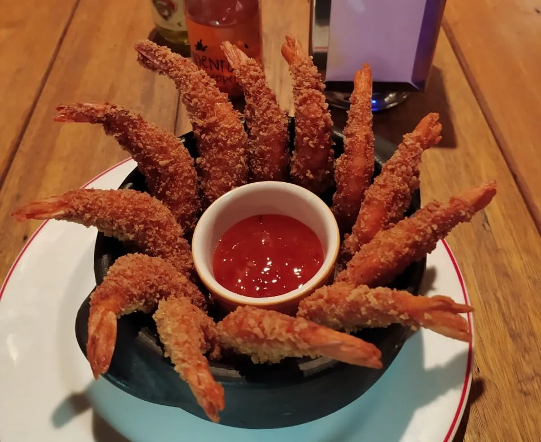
Camera-to-red dipping sauce @ (266,256) range?
About 38.6 centimeters.
Before I do anything, I need to know how wide the red dipping sauce @ (266,256) is.
About 5.8 centimeters.
Depth of the metal base of holder @ (376,100) from the viewer?
About 52.3 centimeters.
Tell me the width of the black cast iron dish @ (238,375) in the real world.
About 14.1 centimeters.
Hey, how wide's the bottle label @ (215,54)?
About 4.8 centimeters.
Which is the closer of the two, the black cast iron dish @ (238,375) or the bottle label @ (215,54)?
The black cast iron dish.
